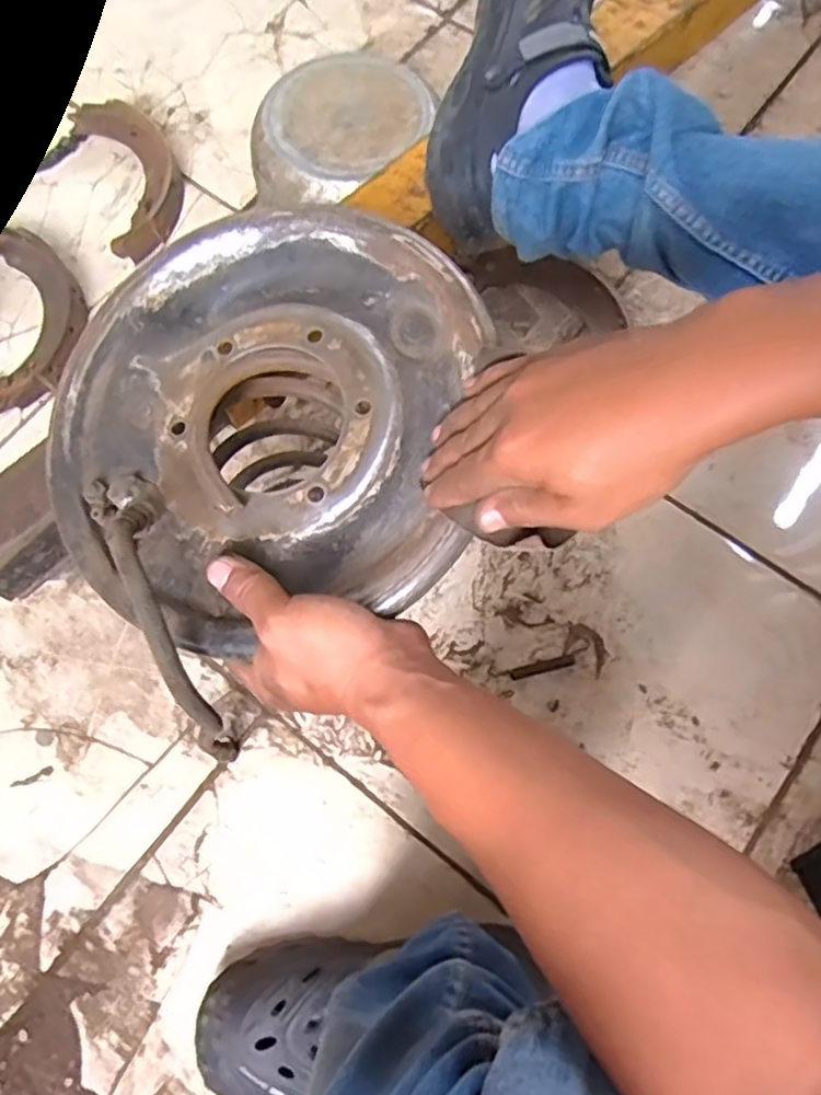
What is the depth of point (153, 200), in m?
0.800
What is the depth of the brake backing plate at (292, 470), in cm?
40.0
